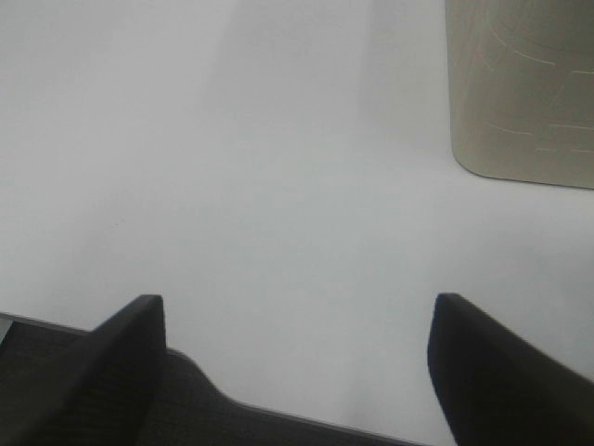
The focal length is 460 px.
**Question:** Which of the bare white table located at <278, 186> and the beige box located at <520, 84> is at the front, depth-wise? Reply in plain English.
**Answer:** The closer one is the beige box.

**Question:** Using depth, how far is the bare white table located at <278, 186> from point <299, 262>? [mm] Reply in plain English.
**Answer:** 74mm

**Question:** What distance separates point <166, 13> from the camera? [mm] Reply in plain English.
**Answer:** It's 526mm away.

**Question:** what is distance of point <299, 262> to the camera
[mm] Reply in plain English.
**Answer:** About 364mm from the camera.

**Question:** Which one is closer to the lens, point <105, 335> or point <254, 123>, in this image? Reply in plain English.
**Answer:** point <105, 335>

